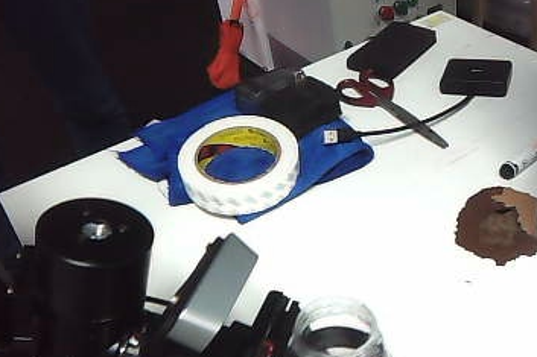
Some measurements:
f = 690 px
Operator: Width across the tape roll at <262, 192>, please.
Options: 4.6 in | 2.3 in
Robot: 4.6 in
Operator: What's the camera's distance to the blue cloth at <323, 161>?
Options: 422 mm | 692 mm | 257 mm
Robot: 692 mm
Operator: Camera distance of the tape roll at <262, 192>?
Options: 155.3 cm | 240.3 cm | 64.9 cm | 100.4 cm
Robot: 64.9 cm
